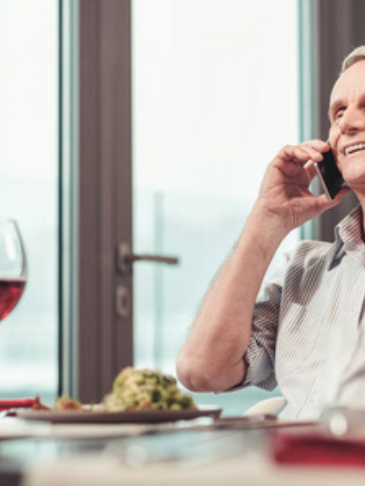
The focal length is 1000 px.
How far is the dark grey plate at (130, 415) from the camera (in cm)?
110.3
